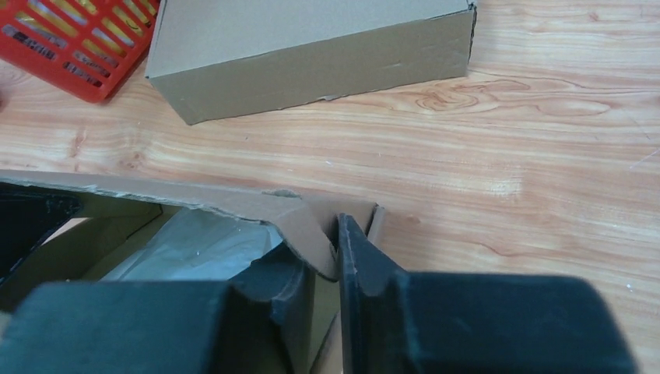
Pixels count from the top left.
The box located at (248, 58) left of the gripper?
yes

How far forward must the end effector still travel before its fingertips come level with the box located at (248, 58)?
156 mm

